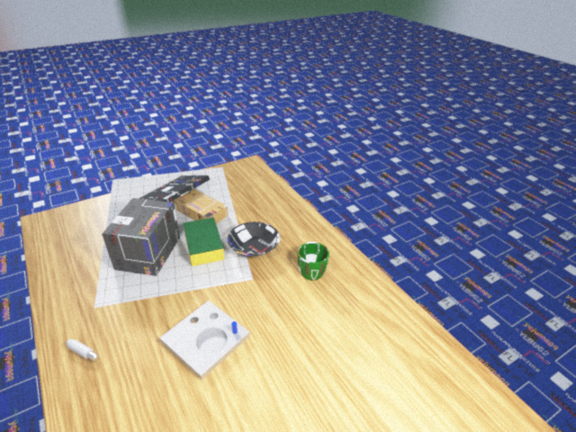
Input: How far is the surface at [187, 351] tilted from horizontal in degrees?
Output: 0
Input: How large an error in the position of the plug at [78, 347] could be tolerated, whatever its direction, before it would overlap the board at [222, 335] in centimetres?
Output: 8
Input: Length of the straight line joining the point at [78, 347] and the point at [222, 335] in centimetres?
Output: 19
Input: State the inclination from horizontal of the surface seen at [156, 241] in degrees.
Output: 90
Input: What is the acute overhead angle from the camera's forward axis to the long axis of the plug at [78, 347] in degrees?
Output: 63
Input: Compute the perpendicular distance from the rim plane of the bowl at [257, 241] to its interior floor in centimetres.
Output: 2
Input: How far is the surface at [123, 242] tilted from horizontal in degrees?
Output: 90
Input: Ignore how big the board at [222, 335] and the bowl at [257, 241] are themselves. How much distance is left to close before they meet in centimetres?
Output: 10
